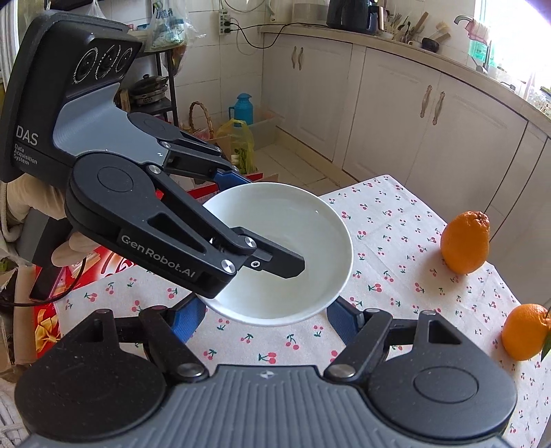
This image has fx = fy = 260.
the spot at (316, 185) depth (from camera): 1402 millimeters
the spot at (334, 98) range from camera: 1154 millimeters
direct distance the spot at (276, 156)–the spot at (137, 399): 1645 millimeters
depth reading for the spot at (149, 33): 781 millimeters
